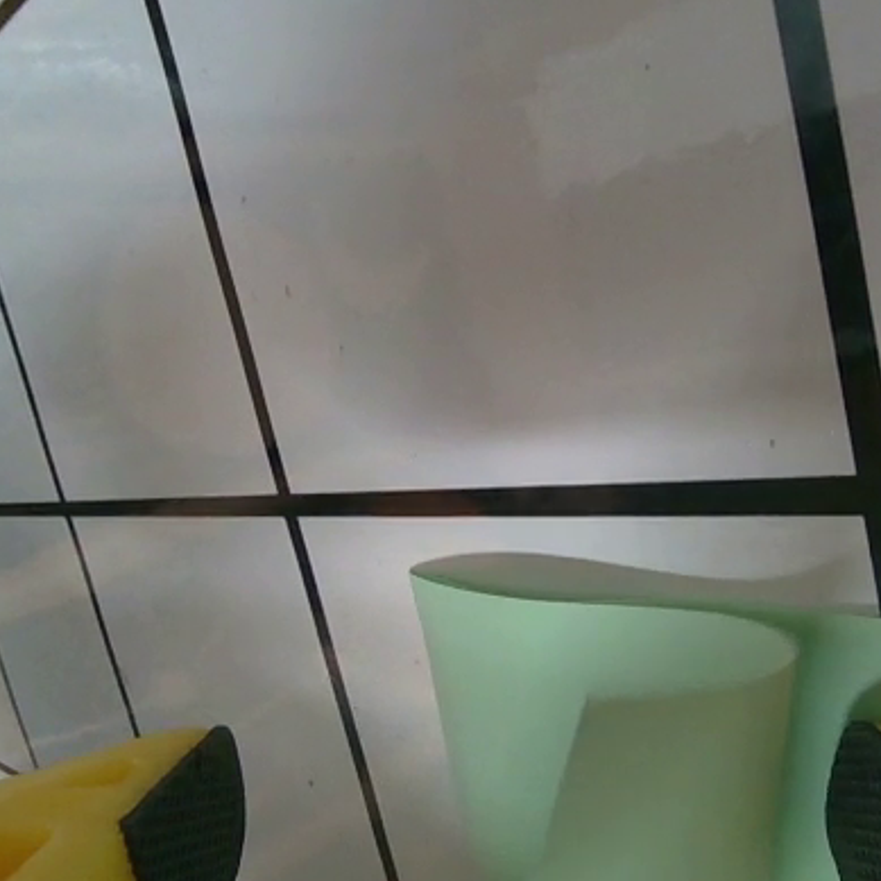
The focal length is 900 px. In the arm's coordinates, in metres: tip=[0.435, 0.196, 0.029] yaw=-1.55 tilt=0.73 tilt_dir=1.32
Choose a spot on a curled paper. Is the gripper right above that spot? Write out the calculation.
Curled paper: pixel (673, 793)
Spot straight below the gripper: (638, 698)
Offset right in the image ≈ 0.005 m
Offset up in the image ≈ -0.011 m
Image right, in the arm's axes = (cos(yaw), sin(yaw)) = (cos(-1.55), sin(-1.55)) = (0.021, -1.000)
Image up, in the arm's axes = (-sin(yaw), cos(yaw)) = (1.000, 0.021)
Move = offset right × image right + offset up × image up = 0.005 × (0.021, -1.000) + (-0.011) × (1.000, 0.021) = (-0.011, -0.005) m
Target = tip + move = (0.435, 0.196) + (-0.011, -0.005) = (0.424, 0.191) m
Distance to move = √((-0.011)² + (-0.005)²) = 0.012 m
Lined up (within 0.02 m)? 0.012 < 0.02, so yes
